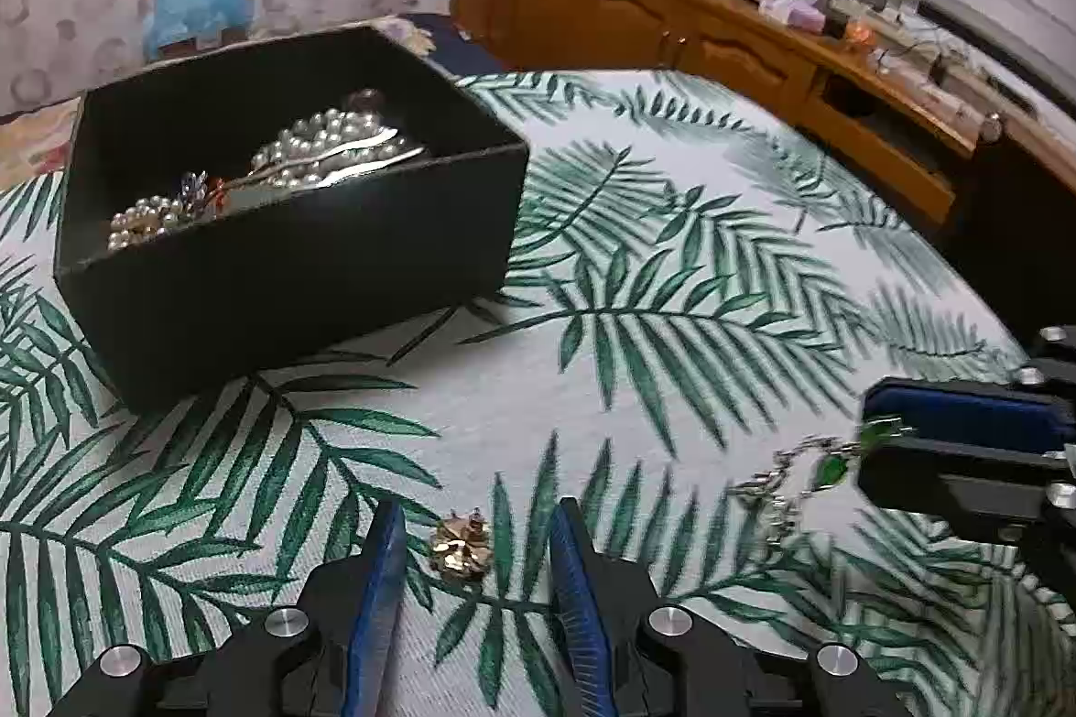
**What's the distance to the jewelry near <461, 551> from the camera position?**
Approximately 12.9 cm.

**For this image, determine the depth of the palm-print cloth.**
Approximately 20.4 cm.

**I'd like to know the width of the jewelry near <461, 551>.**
Approximately 1.5 cm.

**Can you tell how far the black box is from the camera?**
Approximately 12.7 cm.

